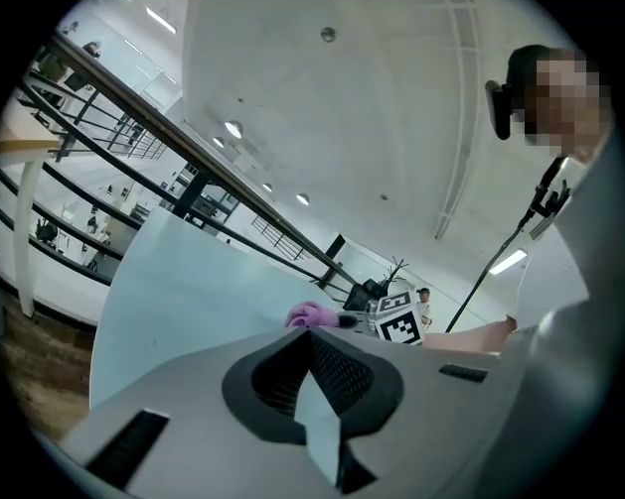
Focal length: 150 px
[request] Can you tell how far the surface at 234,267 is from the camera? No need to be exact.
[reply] 0.5 m
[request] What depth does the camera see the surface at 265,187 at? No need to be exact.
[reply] 7.3 m
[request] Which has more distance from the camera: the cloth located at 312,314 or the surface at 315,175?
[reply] the surface at 315,175
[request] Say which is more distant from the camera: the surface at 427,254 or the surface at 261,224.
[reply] the surface at 261,224
